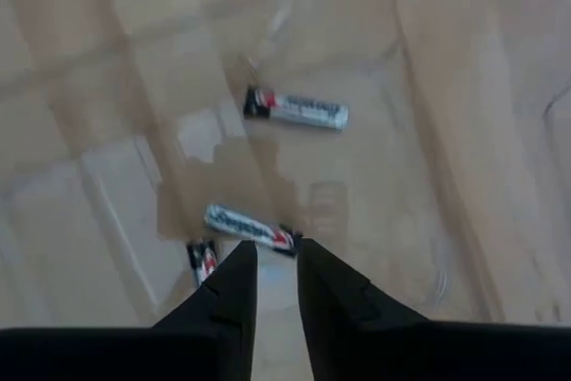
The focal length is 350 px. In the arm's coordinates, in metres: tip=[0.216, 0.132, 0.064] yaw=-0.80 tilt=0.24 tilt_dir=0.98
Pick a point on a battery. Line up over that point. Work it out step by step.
Battery: at (268, 105)
Spot straight below the gripper: (265, 209)
Gap right in the picture ≈ 0.001 m
Gap up in the picture ≈ 0.054 m
Picture right, in the arm's axes = (cos(yaw), sin(yaw)) = (cos(-0.80), sin(-0.80)) = (0.697, -0.717)
Picture up, in the arm's axes = (-sin(yaw), cos(yaw)) = (0.717, 0.697)
Move = gap right × picture right + gap up × picture up = 0.001 × (0.697, -0.717) + 0.054 × (0.717, 0.697) = (0.039, 0.037) m
New position = tip + move = (0.216, 0.132) + (0.039, 0.037) = (0.255, 0.169) m
Distance to move = √(0.039² + 0.037²) = 0.054 m
Lined up before the move (within 0.02 m)? 0.054 ≥ 0.02, so no
